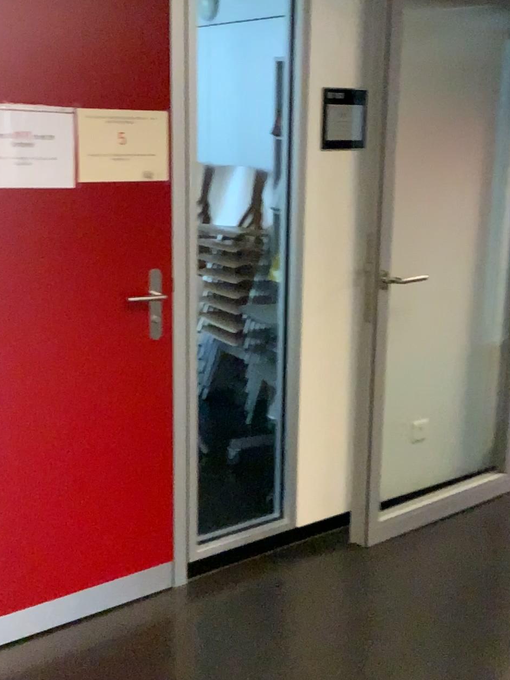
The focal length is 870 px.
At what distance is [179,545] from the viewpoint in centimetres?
303

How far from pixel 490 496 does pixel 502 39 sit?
74.9 inches

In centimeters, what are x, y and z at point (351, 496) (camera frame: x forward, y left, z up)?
(337, -37, -60)

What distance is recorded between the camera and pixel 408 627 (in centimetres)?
283

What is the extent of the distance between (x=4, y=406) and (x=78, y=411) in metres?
0.23

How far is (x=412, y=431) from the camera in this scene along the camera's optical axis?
11.6ft

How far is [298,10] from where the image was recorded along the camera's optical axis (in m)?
2.85

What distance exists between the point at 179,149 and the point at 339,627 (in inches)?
62.9

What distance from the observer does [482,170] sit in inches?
137

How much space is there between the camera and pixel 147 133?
8.62 feet

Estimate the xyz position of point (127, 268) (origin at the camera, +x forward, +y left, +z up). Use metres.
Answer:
(2.69, 0.39, 0.22)

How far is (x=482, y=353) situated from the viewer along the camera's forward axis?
3.72 m

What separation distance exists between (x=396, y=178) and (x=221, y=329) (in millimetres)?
1523

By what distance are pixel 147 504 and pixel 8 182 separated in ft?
3.79

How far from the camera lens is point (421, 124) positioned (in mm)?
3228

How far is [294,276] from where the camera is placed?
9.96 feet

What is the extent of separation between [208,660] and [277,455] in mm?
835

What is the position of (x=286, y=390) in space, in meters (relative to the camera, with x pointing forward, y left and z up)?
(3.12, -0.11, -0.18)
